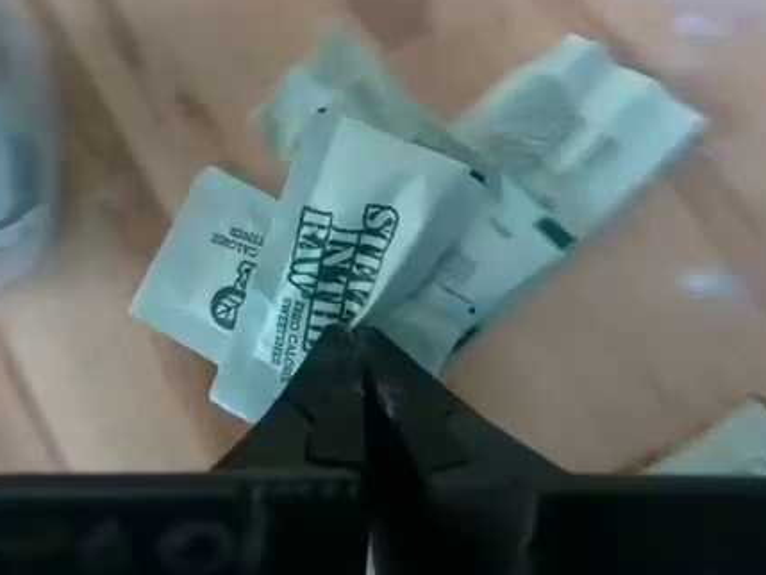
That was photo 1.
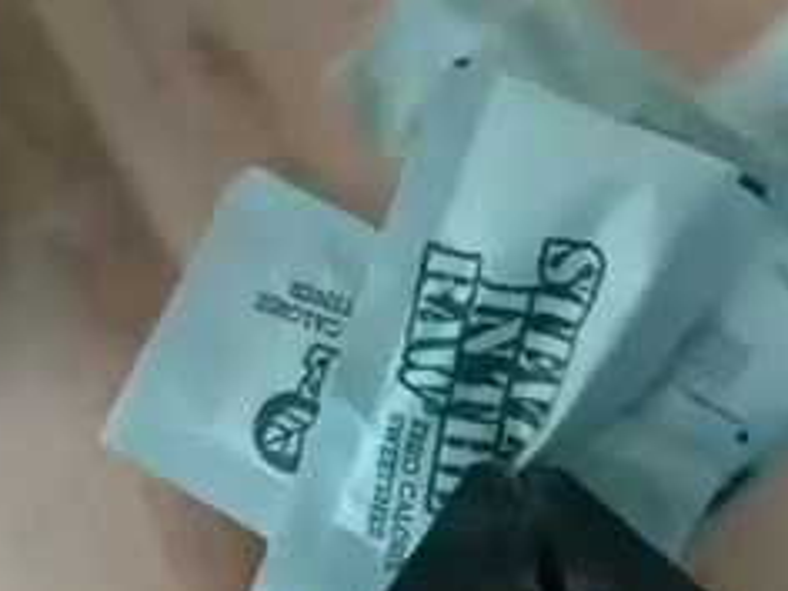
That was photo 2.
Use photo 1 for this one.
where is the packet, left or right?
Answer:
left
